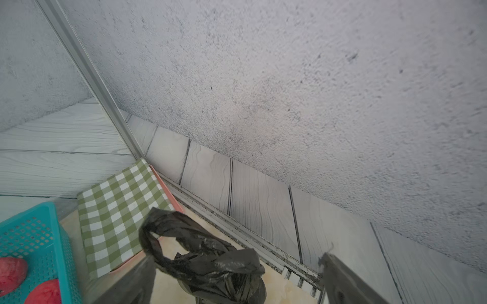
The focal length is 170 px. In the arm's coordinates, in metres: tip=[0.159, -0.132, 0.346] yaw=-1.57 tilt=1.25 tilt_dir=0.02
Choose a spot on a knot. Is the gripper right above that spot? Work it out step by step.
Knot: pixel (208, 262)
Going straight down, the gripper lands at: (243, 277)
Gap right in the picture ≈ -0.025 m
Gap up in the picture ≈ 0.007 m
Picture right, in the arm's axes = (cos(yaw), sin(yaw)) = (cos(-1.57), sin(-1.57)) = (0.001, -1.000)
Picture up, in the arm's axes = (-sin(yaw), cos(yaw)) = (1.000, 0.001)
Move = gap right × picture right + gap up × picture up = -0.025 × (0.001, -1.000) + 0.007 × (1.000, 0.001) = (0.007, 0.025) m
Target = tip + move = (0.159, -0.132) + (0.007, 0.025) = (0.166, -0.107) m
Distance to move = √(0.007² + 0.025²) = 0.026 m
Lined up (within 0.02 m)? 0.026 ≥ 0.02, so no
